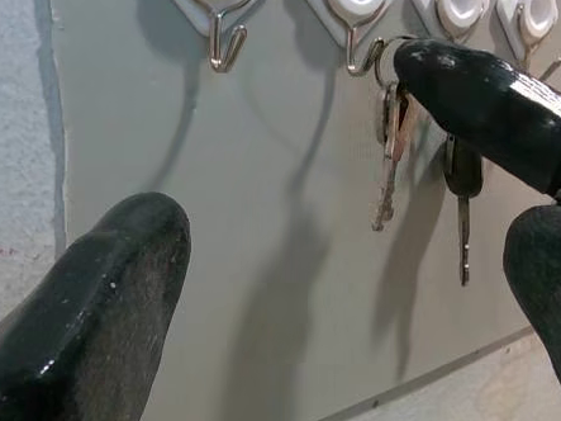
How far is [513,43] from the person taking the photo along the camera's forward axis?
26.4 centimetres

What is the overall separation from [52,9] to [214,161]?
7.2cm

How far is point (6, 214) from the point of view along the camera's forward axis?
16.7 centimetres

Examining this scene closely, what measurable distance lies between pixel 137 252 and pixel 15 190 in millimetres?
111

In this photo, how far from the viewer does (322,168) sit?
221 mm

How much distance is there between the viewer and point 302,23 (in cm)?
20.0

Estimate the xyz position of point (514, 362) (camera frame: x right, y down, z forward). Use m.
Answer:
(0.158, 0.102, 0.344)

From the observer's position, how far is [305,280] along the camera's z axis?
232 millimetres

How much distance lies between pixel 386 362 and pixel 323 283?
69mm

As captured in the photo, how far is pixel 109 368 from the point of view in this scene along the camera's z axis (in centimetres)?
6.9

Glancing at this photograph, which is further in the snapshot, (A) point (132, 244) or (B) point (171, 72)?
(B) point (171, 72)

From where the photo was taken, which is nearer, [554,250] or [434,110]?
[554,250]

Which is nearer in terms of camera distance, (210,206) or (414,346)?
(210,206)

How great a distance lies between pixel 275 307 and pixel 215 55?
10.8 cm

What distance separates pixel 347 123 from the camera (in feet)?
0.730

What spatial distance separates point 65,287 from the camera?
6.8 cm

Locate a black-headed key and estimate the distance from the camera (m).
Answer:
(460,175), 0.238 m

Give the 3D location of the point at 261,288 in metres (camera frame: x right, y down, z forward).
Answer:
(-0.008, 0.032, 0.220)
